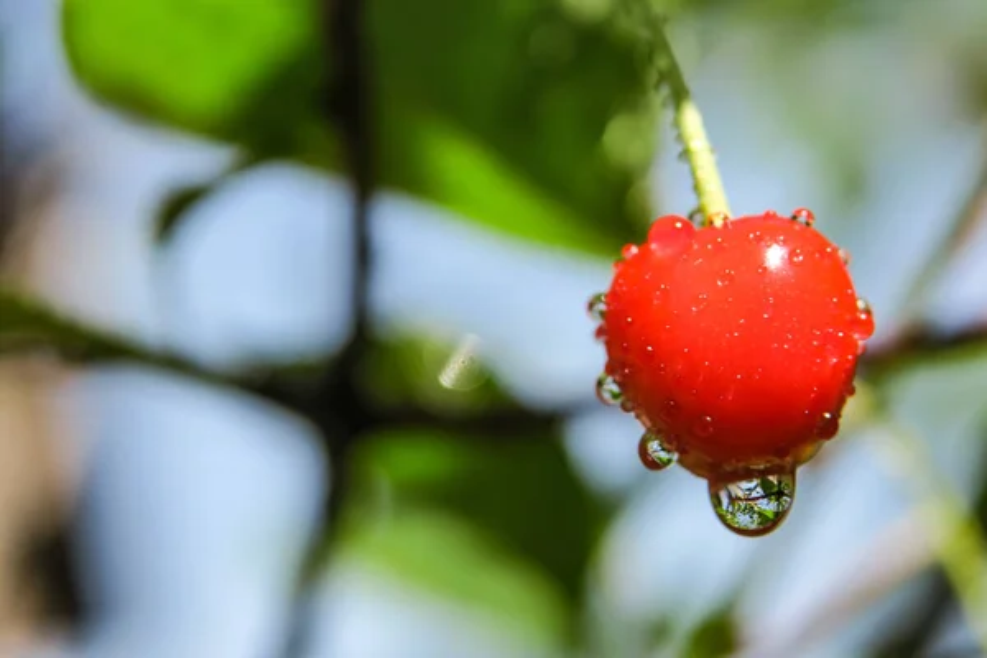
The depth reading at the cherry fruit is 9.3 centimetres.
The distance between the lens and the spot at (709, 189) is 9.4 centimetres.
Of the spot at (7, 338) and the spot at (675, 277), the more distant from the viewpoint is the spot at (7, 338).
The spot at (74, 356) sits 13.2 centimetres from the camera.
